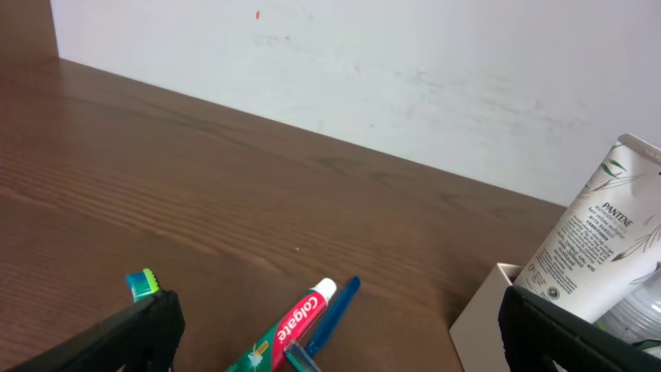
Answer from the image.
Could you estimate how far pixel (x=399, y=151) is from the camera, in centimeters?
62.4
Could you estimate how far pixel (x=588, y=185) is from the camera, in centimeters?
22.3
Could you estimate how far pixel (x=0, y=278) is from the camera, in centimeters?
25.0
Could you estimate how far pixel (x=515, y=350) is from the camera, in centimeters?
8.7
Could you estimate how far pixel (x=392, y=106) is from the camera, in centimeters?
58.4
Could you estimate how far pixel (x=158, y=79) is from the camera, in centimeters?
61.1
